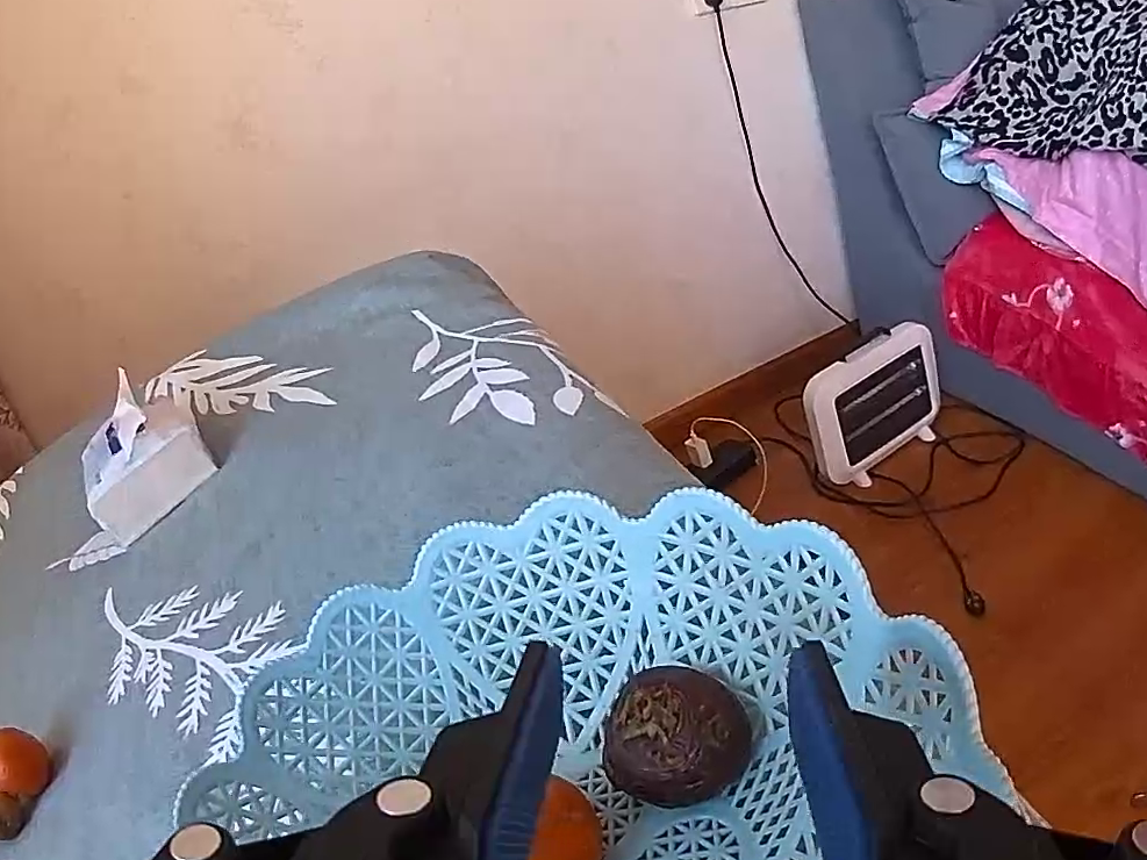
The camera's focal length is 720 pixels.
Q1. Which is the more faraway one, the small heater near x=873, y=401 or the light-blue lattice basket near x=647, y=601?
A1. The small heater is the farther one.

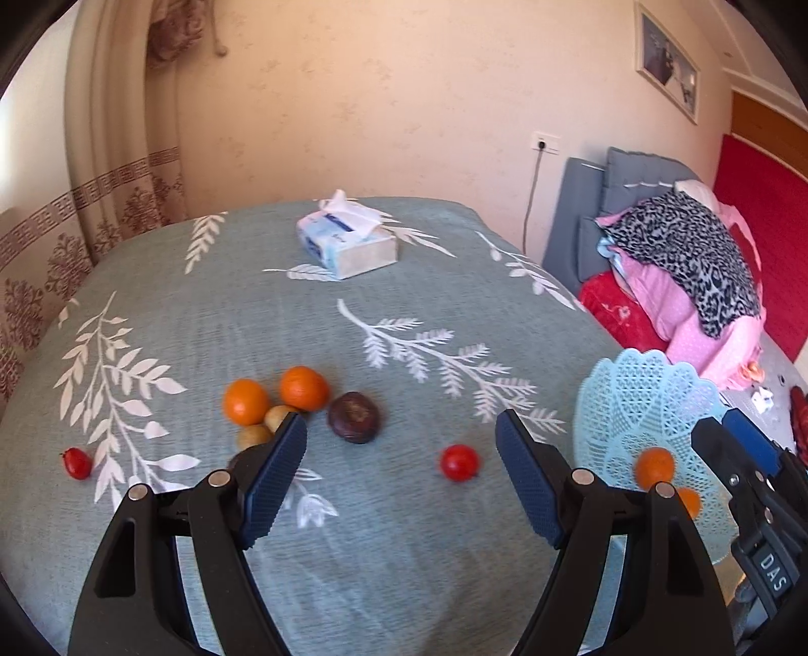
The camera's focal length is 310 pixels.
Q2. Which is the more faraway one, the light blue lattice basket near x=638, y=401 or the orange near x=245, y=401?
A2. The light blue lattice basket is the farther one.

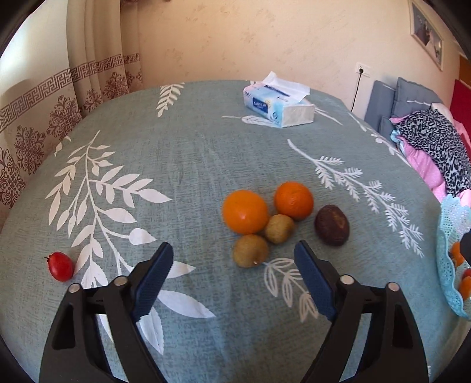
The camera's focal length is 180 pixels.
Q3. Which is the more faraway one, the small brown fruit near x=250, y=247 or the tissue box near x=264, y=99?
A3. The tissue box is the farther one.

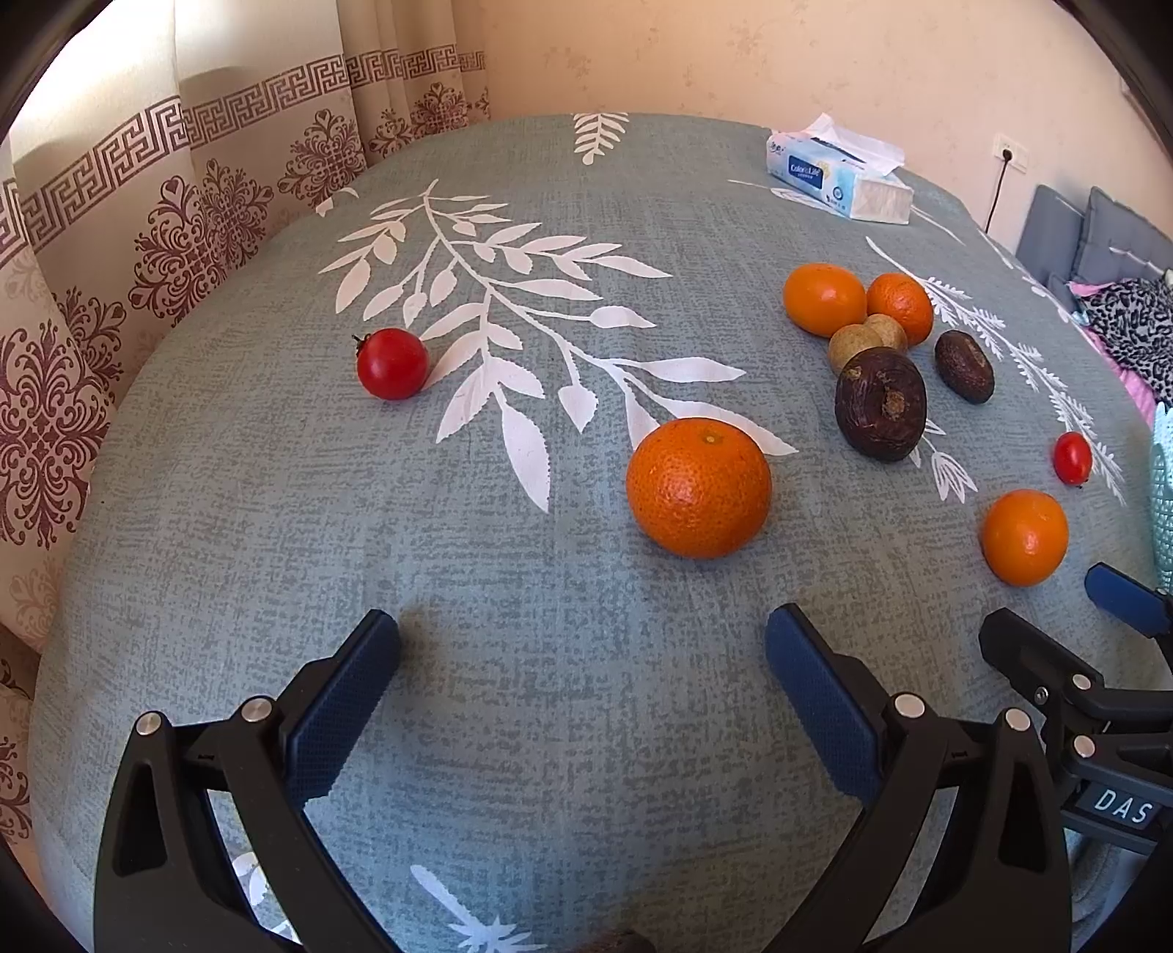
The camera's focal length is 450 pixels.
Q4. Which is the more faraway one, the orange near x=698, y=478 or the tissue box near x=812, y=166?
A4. The tissue box is the farther one.

